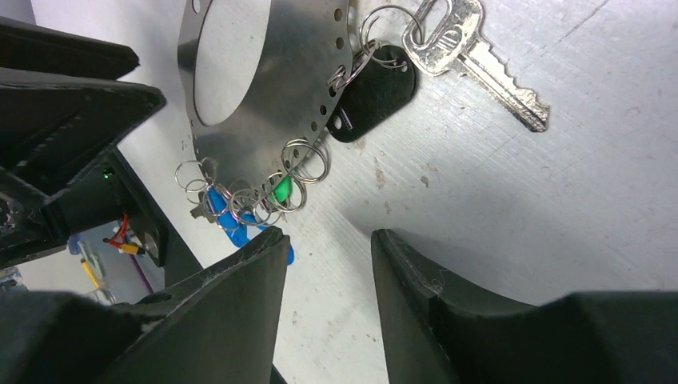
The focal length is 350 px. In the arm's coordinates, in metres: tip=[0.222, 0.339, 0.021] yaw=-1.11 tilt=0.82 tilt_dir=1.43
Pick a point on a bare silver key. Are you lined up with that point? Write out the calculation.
Bare silver key: at (455, 50)
Where the gripper would land if lowered straight down: (354, 219)
Error right in the picture ~ 0.038 m
Error up in the picture ~ 0.075 m
Picture right, in the arm's axes = (cos(yaw), sin(yaw)) = (cos(-1.11), sin(-1.11)) = (0.445, -0.896)
Picture up, in the arm's axes = (-sin(yaw), cos(yaw)) = (0.896, 0.445)
Move = error right * picture right + error up * picture up = 0.038 * (0.445, -0.896) + 0.075 * (0.896, 0.445) = (0.084, -0.001) m
New position = tip + move = (0.222, 0.339) + (0.084, -0.001) = (0.306, 0.338) m
Length of the move = sqrt(0.084**2 + (-0.001)**2) = 0.084 m
Lined up (within 0.02 m)? 0.084 >= 0.02, so no
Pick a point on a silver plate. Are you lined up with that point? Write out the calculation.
Silver plate: at (276, 116)
Where the gripper would land if lowered straight down: (354, 219)
Error right in the picture ~ -0.049 m
Error up in the picture ~ 0.041 m
Picture right, in the arm's axes = (cos(yaw), sin(yaw)) = (cos(-1.11), sin(-1.11)) = (0.445, -0.896)
Picture up, in the arm's axes = (-sin(yaw), cos(yaw)) = (0.896, 0.445)
Move = error right * picture right + error up * picture up = -0.049 * (0.445, -0.896) + 0.041 * (0.896, 0.445) = (0.015, 0.062) m
New position = tip + move = (0.222, 0.339) + (0.015, 0.062) = (0.237, 0.401) m
Length of the move = sqrt(0.015**2 + 0.062**2) = 0.064 m
Lined up (within 0.02 m)? 0.064 >= 0.02, so no
